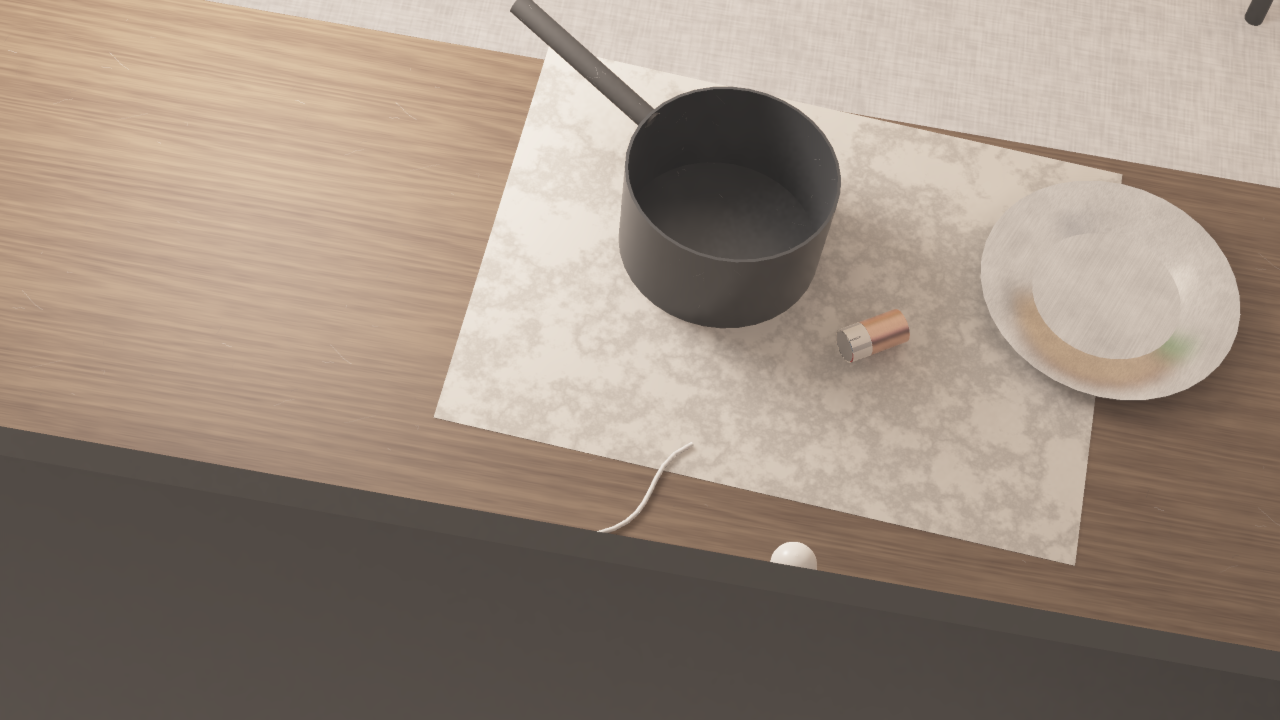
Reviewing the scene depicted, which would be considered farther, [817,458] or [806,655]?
[817,458]

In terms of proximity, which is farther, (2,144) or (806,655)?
(2,144)

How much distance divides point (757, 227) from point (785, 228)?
2.7 centimetres

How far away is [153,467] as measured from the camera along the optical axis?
4.506 ft

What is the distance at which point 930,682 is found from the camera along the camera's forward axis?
56.74 inches

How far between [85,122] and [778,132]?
669mm

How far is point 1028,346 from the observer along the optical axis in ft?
6.750

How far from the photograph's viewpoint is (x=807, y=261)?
6.610 ft

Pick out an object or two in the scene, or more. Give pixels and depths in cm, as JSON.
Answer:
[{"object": "pot", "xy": [714, 193], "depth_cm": 213.4}]

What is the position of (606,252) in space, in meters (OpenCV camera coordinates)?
(-0.032, -0.103, 2.091)

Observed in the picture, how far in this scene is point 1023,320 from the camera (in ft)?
6.816

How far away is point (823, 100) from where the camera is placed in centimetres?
305.7

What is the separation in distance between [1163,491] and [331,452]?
29.80 inches

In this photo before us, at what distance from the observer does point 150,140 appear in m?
2.116

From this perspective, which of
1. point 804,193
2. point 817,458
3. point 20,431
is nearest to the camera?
point 20,431

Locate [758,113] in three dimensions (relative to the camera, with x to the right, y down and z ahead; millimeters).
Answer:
(113, -234, 2084)

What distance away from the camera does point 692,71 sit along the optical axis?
306.4cm

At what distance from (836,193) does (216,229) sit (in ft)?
1.914
